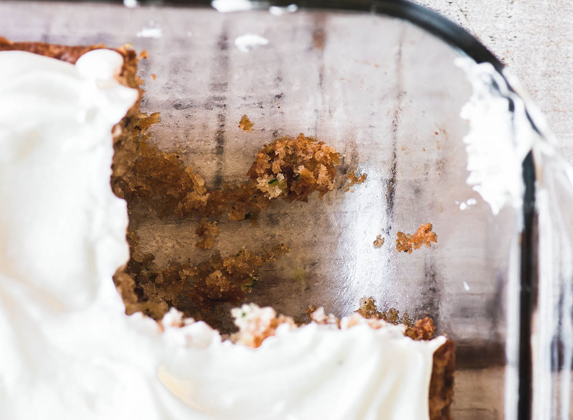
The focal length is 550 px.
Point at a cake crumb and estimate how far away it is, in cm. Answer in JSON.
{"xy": [295, 168], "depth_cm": 11.5}
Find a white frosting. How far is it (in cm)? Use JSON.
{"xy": [494, 136], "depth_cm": 10.9}
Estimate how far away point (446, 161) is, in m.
0.113
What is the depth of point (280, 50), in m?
0.113
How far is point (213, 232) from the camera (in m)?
0.118
